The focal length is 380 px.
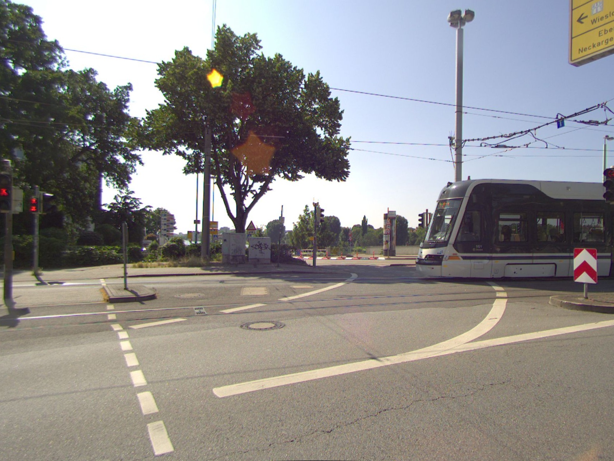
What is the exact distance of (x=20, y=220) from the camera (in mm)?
24240

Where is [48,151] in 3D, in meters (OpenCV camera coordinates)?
(-18.79, -5.48, 28.20)

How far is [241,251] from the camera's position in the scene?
1988 centimetres

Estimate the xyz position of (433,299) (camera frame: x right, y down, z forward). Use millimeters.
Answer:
(2981, 1555, 8769)

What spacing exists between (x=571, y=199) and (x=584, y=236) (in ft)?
5.11

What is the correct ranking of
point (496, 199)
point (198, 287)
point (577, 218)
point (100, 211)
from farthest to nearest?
point (100, 211) → point (577, 218) → point (496, 199) → point (198, 287)

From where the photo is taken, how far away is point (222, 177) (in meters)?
26.1

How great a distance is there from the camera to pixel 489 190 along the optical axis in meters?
13.4

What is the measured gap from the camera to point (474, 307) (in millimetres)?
7730

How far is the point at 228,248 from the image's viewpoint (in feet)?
64.8

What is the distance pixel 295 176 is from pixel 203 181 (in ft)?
37.3

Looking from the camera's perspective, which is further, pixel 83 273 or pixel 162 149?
pixel 162 149

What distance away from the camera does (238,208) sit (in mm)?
25234

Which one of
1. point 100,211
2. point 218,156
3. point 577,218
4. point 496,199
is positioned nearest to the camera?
point 496,199

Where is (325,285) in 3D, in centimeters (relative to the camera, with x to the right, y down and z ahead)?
(55, 156, 1109)

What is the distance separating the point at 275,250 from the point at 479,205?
13.4m

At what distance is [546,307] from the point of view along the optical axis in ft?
25.2

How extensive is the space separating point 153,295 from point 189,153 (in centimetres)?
2159

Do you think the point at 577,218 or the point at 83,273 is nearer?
the point at 83,273

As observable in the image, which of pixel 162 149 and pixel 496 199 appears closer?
pixel 496 199

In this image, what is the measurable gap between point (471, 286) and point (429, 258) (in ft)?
10.0

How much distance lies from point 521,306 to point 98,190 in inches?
1528

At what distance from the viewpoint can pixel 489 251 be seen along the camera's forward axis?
13.4 meters
